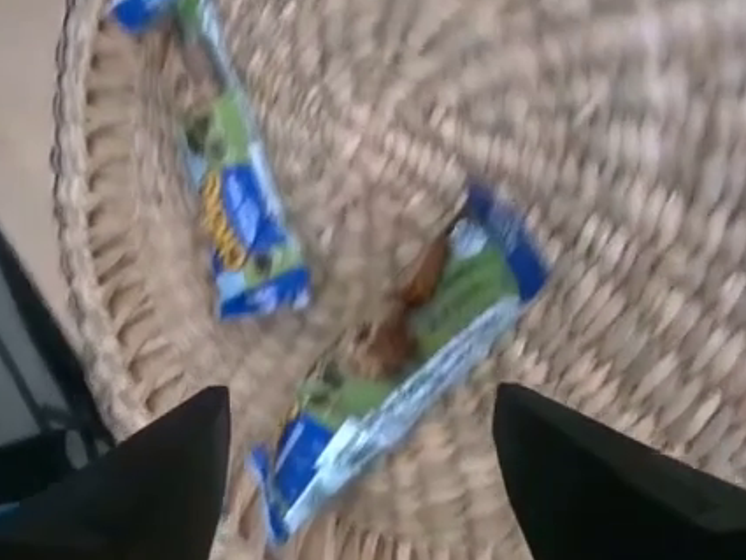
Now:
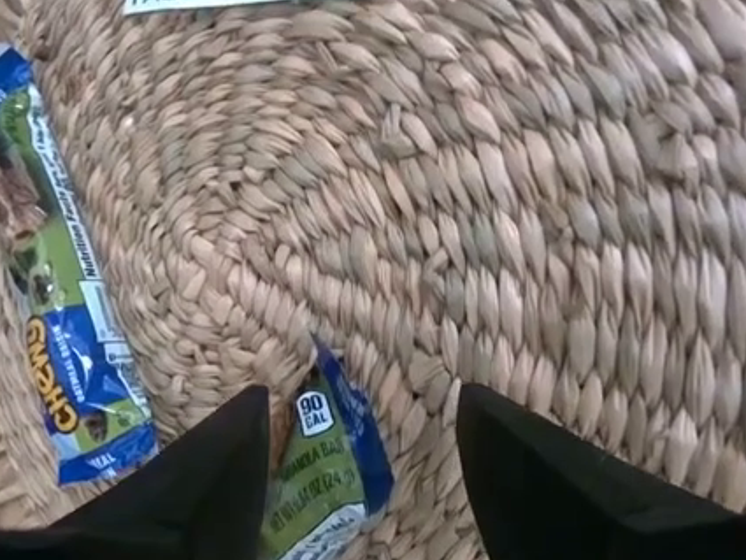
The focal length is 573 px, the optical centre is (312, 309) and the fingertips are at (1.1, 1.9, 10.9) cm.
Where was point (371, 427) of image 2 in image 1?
[523, 244]
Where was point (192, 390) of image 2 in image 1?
[339, 241]
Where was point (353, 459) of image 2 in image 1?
[508, 265]
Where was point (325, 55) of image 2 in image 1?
out of view
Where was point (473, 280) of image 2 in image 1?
[616, 127]
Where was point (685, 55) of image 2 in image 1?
out of view
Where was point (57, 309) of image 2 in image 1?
[231, 164]
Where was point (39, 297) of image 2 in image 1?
[216, 153]
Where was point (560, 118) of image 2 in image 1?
out of view
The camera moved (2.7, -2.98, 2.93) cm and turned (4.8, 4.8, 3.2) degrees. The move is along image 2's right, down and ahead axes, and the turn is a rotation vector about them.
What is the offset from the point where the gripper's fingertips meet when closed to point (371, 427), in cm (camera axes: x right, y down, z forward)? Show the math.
Same point in image 1: (523, 244)
Lens distortion: small
With the camera's turn undone = (523, 244) rotated by (-4.8, -4.8, -3.2) degrees = (466, 283)
Shift in y = 283 - 427 = -144 px
Pixels from centre = 283 - 309 = -26 px
Depth = (focal length * move down - pixels from centre * move ahead) / shift = (573 * (-2.98) - (-26) * 2.93) / (-144) = (-1707.54 - (-76.18)) / (-144) = -1631.36 / (-144) = 11.3 cm
Right of the camera = (x - centre x) * depth / focal length = (371 - 312) * 11.3 / 573 = 1.2 cm
Down from the camera = (y - centre y) * depth / focal length = (427 - 309) * 11.3 / 573 = 2.3 cm
From the fingertips = (right, down, depth) - fingertips = (1.2, 2.3, 11.3) - (1.1, 1.9, 10.9) = (0.1, 0.4, 0.4) cm
If I closed now, would that point be between the fingertips? yes
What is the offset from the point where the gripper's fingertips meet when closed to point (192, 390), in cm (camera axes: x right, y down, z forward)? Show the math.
Same point in image 1: (339, 241)
Lens distortion: small
With the camera's turn undone = (339, 241) rotated by (-4.8, -4.8, -3.2) degrees = (288, 289)
Shift in y = 289 - 390 = -101 px
Pixels from centre = 289 - 309 = -20 px
Depth = (focal length * move down - pixels from centre * move ahead) / shift = (573 * (-2.98) - (-20) * 2.93) / (-101) = (-1707.54 - (-58.6)) / (-101) = -1648.94 / (-101) = 16.3 cm
Right of the camera = (x - centre x) * depth / focal length = (192 - 312) * 16.3 / 573 = -3.4 cm
Down from the camera = (y - centre y) * depth / focal length = (390 - 309) * 16.3 / 573 = 2.3 cm
From the fingertips = (right, down, depth) - fingertips = (-3.4, 2.3, 16.3) - (1.1, 1.9, 10.9) = (-4.5, 0.4, 5.4) cm
If I closed now, would that point be between the fingertips? no
